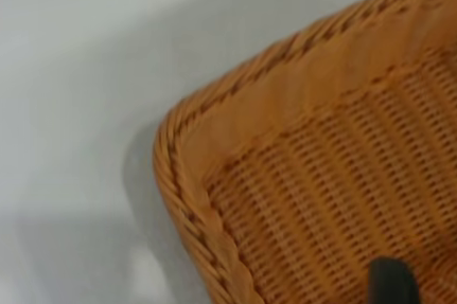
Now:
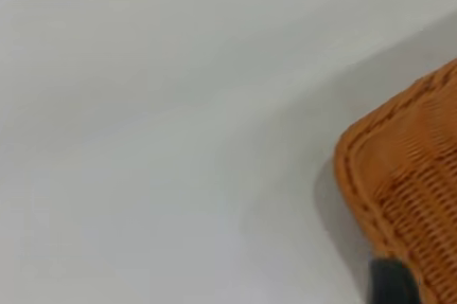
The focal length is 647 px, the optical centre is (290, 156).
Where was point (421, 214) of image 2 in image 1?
[258, 204]
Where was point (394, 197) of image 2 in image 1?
[228, 182]
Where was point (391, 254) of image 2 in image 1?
[220, 278]
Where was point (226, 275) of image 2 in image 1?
out of view
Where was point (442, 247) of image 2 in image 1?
[279, 245]
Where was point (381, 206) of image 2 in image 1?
[208, 191]
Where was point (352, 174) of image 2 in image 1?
[178, 171]
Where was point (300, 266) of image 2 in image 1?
[96, 266]
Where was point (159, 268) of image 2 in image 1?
out of view
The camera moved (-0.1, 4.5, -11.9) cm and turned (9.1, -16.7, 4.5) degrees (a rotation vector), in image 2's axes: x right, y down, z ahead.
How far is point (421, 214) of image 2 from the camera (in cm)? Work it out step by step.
Same point in image 1: (258, 204)
Lens distortion: small
Corrected for the turn = (258, 204) rotated by (-9.1, 16.7, -4.5) degrees = (460, 308)
Parallax in y = 308 - 214 = 94 px
Pixels from centre = 308 - 156 = 152 px
Depth = (focal length * move down - pixels from centre * move ahead) / parallax = (647 * 4.5 - 152 * (-11.9)) / 94 = (2911.5 - (-1808.8)) / 94 = 4720.3 / 94 = 50.2 cm
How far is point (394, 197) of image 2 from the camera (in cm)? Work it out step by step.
Same point in image 1: (228, 182)
Lens distortion: small
Corrected for the turn = (228, 182) rotated by (-9.1, 16.7, -4.5) degrees = (426, 286)
Parallax in y = 286 - 197 = 89 px
Pixels from centre = 286 - 156 = 130 px
Depth = (focal length * move down - pixels from centre * move ahead) / parallax = (647 * 4.5 - 130 * (-11.9)) / 89 = (2911.5 - (-1547)) / 89 = 4458.5 / 89 = 50.1 cm
